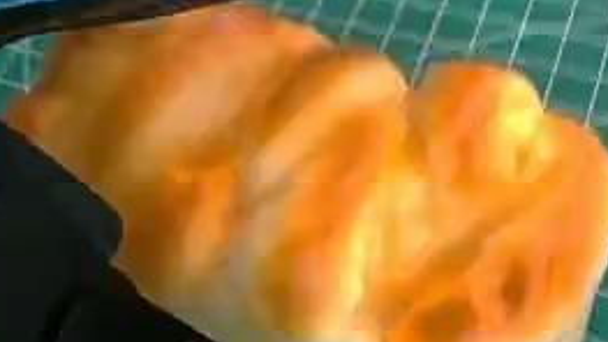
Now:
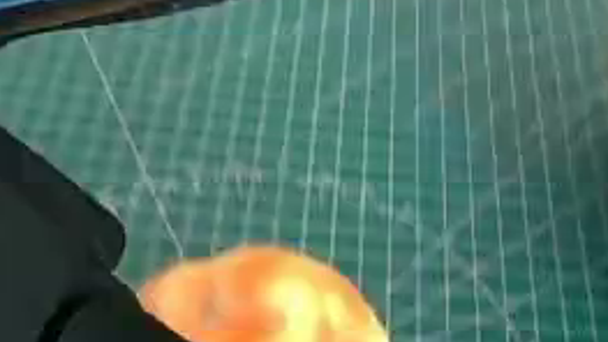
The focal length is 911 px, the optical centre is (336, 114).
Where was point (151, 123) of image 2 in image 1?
hidden
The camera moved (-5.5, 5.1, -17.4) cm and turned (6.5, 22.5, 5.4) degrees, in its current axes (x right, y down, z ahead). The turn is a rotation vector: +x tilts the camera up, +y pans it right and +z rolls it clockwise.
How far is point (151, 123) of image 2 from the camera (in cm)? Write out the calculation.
Same point in image 1: hidden, so can't triangulate
Depth ~ 32.2 cm
